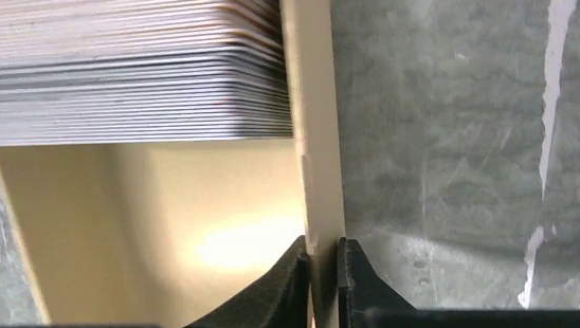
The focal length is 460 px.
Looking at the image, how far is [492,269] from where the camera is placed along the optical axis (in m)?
0.143

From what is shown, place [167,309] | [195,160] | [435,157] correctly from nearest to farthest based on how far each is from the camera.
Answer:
[435,157], [195,160], [167,309]

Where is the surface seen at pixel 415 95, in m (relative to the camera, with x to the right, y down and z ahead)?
(0.039, -0.021, 0.139)

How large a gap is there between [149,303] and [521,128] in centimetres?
17.6

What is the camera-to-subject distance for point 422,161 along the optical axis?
0.144 m

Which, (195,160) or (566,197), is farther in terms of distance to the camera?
(195,160)

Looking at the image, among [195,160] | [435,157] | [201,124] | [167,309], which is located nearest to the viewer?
[201,124]

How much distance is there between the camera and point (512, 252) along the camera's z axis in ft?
0.453

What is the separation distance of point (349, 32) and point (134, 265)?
0.464ft

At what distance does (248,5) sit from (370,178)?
0.225 feet

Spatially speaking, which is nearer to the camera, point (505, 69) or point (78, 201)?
point (505, 69)

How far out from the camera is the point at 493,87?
0.417ft

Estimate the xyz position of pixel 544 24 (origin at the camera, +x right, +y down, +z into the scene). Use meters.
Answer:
(0.067, -0.037, 0.116)

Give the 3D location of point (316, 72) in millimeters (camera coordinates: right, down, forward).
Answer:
(8, -25, 126)

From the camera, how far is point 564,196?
12.6cm

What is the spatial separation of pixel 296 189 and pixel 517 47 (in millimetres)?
86

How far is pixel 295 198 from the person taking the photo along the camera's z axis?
0.553 ft

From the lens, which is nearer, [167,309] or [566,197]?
[566,197]

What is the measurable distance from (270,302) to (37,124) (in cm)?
8.9

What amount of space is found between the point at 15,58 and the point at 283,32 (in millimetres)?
71

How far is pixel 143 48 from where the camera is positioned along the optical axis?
4.70 inches

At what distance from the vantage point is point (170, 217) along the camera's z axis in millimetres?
200

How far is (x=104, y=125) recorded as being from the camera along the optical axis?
0.130 metres
